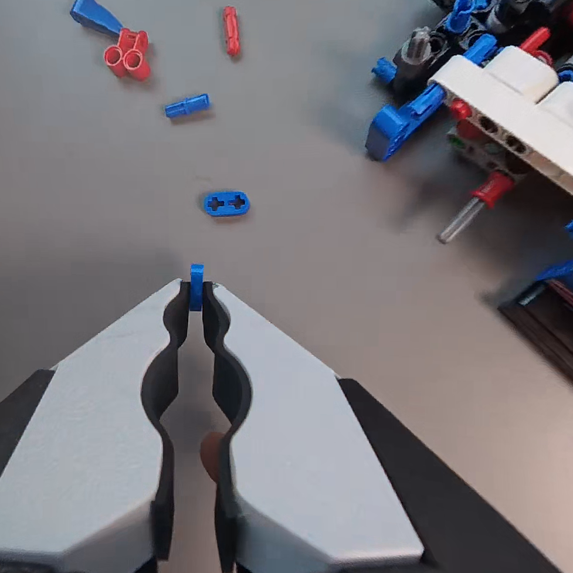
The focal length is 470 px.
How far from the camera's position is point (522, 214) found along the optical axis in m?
0.16

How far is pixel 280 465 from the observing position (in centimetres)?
7.4

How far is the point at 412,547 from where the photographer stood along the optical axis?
66 mm

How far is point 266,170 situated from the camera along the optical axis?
167mm

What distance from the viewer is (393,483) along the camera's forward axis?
7.5 cm

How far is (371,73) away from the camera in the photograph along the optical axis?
0.17 m

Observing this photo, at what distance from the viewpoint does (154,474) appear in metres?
0.07

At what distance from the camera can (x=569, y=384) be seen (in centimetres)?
15.6

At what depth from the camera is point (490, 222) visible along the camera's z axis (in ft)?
0.53
